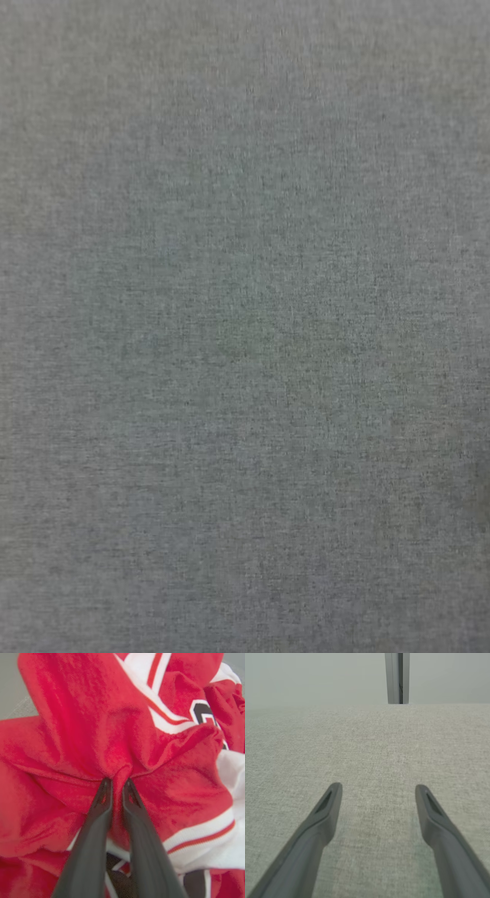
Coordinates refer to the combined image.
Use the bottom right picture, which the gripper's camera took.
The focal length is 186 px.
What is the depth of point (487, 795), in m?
0.125
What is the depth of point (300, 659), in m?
0.529
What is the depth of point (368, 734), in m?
0.202
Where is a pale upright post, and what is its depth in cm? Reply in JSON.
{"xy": [396, 673], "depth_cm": 51.5}
